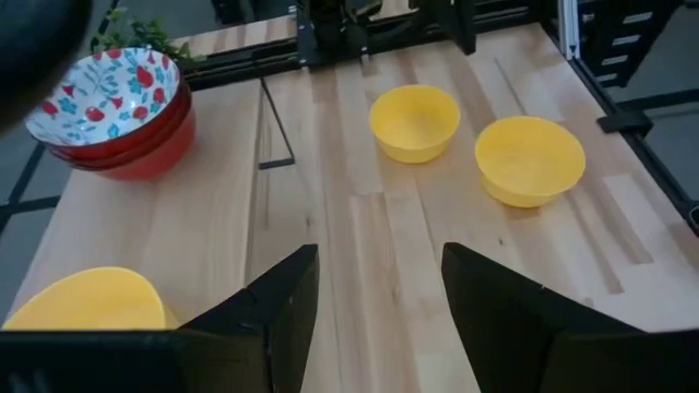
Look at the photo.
1. Compute the norm of the vector from point (35, 316) to point (457, 100).
A. 527mm
B. 263mm
A
2. How far from the camera would you say point (157, 210) is?
A. 164mm
B. 312mm
C. 594mm
B
3. Compare the depth of point (304, 158) and point (523, 197). Which is farther?
A. point (523, 197)
B. point (304, 158)
B
4. If I'm looking through this camera, how far away is point (35, 316)?
A. 101mm
B. 46mm
C. 218mm
D. 21mm
C
